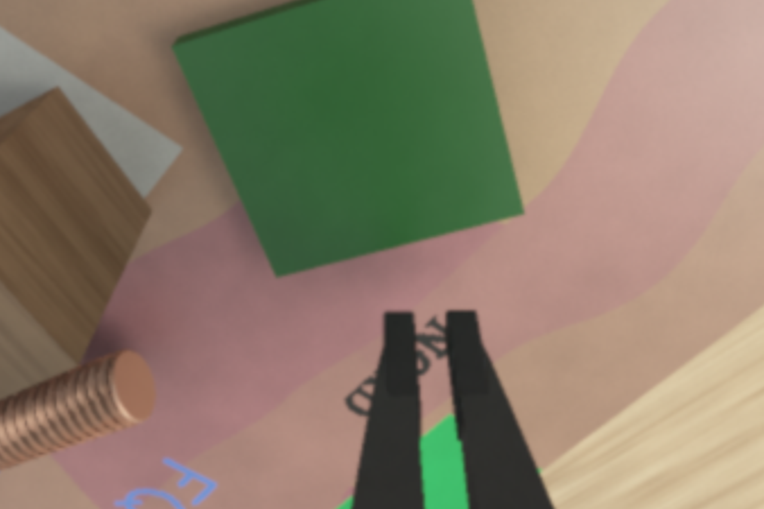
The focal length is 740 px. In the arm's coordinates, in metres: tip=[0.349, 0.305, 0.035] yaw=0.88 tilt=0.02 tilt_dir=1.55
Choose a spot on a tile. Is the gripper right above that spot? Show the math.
Tile: at (358, 116)
Going straight down, the gripper lands at: (423, 274)
Gap right in the picture ≈ -0.015 m
Gap up in the picture ≈ 0.050 m
Picture right, in the arm's axes = (cos(yaw), sin(yaw)) = (cos(0.88), sin(0.88)) = (0.637, 0.771)
Picture up, in the arm's axes = (-sin(yaw), cos(yaw)) = (-0.771, 0.637)
Move = gap right × picture right + gap up × picture up = -0.015 × (0.637, 0.771) + 0.050 × (-0.771, 0.637) = (-0.048, 0.020) m
New position = tip + move = (0.349, 0.305) + (-0.048, 0.020) = (0.301, 0.325) m
Distance to move = √((-0.048)² + 0.020²) = 0.052 m
Lined up (within 0.02 m)? 0.052 ≥ 0.02, so no
